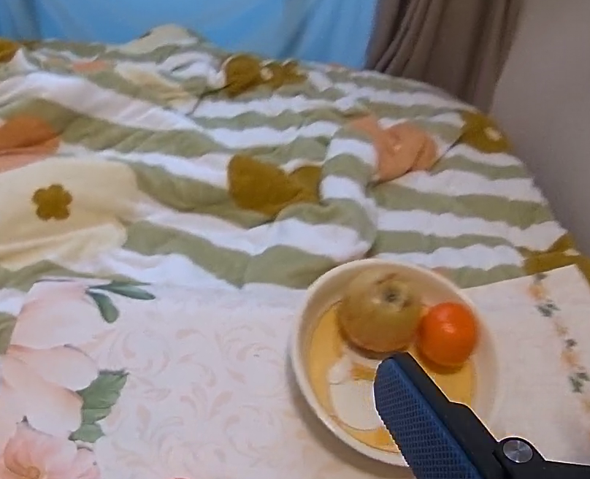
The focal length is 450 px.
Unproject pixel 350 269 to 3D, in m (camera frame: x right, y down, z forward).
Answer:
(0.052, 0.028, 0.415)

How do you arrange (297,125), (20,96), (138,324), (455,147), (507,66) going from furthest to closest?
1. (507,66)
2. (455,147)
3. (297,125)
4. (20,96)
5. (138,324)

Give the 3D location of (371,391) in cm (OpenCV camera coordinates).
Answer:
(6.8, 12.5, 35.9)

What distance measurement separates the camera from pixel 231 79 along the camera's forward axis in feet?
3.541

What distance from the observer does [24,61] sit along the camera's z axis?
762 millimetres

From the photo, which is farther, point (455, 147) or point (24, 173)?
point (455, 147)

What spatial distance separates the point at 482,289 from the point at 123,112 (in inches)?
28.99

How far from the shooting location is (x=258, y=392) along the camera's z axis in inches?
13.55

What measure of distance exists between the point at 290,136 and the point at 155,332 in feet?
2.221

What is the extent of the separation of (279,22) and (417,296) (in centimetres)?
130.7

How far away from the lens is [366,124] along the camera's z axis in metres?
0.982

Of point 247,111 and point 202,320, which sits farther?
point 247,111

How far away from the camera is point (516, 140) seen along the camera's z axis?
1301mm

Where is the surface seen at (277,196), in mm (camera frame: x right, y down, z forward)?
(-30, -74, 768)

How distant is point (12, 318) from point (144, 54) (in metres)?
0.829

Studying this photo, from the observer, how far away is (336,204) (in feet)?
2.374

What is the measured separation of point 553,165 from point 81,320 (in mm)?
1258

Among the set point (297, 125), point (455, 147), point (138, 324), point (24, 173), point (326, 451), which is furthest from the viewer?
point (455, 147)

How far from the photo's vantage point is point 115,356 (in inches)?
13.18

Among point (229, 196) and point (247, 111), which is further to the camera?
point (247, 111)

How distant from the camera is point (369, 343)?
367mm

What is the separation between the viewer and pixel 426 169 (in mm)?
989

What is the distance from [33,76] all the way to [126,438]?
2.488 ft
